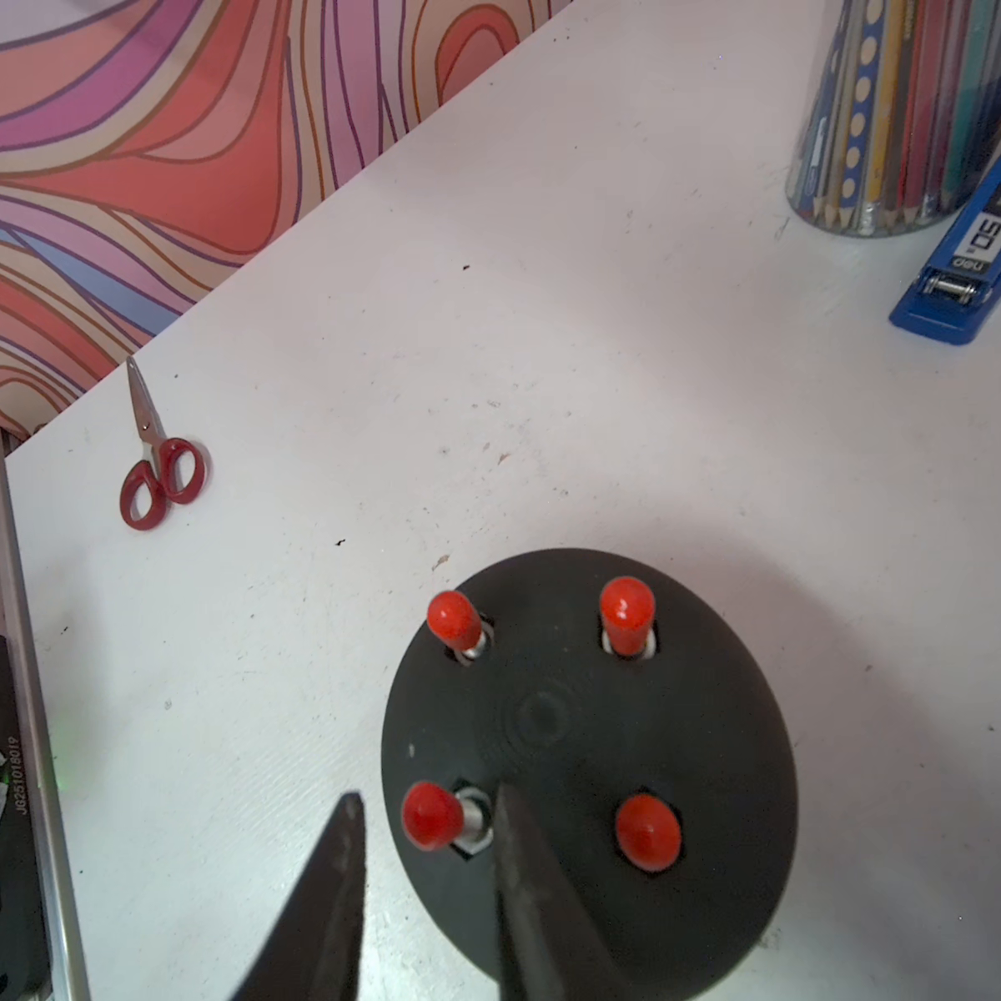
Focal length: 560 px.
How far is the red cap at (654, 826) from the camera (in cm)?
9.6
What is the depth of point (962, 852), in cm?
18.5
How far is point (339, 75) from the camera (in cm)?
47.6
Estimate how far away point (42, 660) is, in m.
0.35
